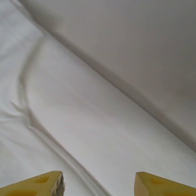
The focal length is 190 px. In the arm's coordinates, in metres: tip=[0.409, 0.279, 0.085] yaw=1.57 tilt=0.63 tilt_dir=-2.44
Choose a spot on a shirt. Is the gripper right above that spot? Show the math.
Shirt: at (78, 118)
Spot straight below the gripper: (133, 153)
Error right in the image ≈ -0.052 m
Error up in the image ≈ 0.028 m
Image right, in the arm's axes = (cos(yaw), sin(yaw)) = (cos(1.57), sin(1.57)) = (0.001, 1.000)
Image up, in the arm's axes = (-sin(yaw), cos(yaw)) = (-1.000, 0.001)
Move = error right × image right + error up × image up = -0.052 × (0.001, 1.000) + 0.028 × (-1.000, 0.001) = (-0.028, -0.052) m
Target = tip + move = (0.409, 0.279) + (-0.028, -0.052) = (0.381, 0.227) m
Length of the move = √((-0.028)² + (-0.052)²) = 0.059 m
Lined up (within 0.02 m)? 0.059 ≥ 0.02, so no
